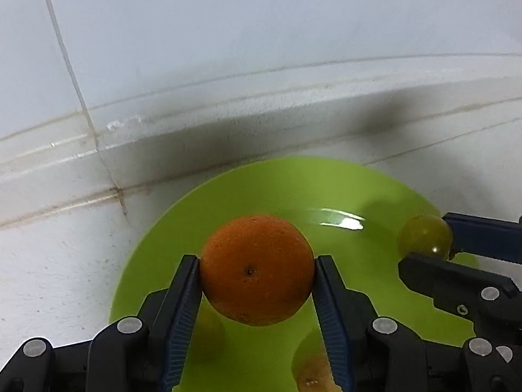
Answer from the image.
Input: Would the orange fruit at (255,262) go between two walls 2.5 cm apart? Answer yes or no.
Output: No.
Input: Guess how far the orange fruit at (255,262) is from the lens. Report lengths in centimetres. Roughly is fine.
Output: That's 10 cm.
